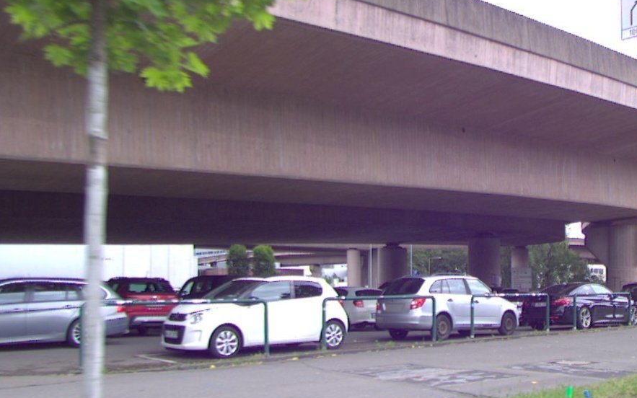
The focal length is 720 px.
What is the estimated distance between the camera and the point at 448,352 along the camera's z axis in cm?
1319

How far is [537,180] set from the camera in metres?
24.4

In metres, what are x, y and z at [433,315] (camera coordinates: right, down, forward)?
(2.55, 2.47, 15.59)

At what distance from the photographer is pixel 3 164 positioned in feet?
51.5

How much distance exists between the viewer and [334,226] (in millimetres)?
35900

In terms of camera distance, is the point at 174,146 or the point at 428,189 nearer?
the point at 174,146

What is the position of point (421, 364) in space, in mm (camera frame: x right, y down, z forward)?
(1696, 2614, 11509)

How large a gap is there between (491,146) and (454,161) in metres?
1.94

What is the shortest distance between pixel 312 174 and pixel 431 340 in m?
5.73

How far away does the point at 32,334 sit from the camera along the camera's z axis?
14859 millimetres

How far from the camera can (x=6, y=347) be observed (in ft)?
50.5

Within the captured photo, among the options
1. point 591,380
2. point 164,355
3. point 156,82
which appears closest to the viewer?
point 156,82

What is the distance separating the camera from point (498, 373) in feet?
33.0

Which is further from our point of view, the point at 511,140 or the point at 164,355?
the point at 511,140

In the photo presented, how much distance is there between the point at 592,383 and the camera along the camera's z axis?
821 centimetres

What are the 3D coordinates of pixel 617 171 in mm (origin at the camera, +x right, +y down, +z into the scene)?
(12456, -1169, 28616)

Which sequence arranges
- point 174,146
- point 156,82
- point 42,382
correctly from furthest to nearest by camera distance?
point 174,146 → point 42,382 → point 156,82

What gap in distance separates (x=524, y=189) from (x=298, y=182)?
869cm

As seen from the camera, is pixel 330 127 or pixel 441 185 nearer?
pixel 330 127

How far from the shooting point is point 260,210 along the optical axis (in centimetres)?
3070

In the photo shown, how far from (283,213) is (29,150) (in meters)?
16.8

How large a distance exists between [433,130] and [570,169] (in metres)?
7.48

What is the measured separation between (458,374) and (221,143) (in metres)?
9.18
